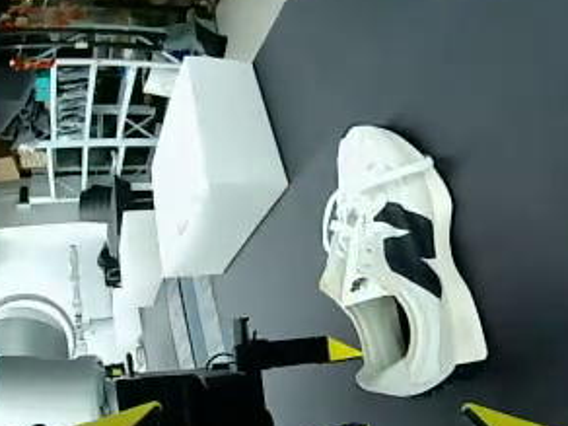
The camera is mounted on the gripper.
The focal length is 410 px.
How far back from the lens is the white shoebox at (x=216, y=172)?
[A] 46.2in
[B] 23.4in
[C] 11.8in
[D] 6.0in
[B] 23.4in
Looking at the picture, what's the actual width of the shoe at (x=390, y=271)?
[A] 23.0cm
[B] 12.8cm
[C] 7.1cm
[B] 12.8cm
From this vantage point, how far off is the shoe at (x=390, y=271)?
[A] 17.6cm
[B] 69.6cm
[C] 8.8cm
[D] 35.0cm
[D] 35.0cm
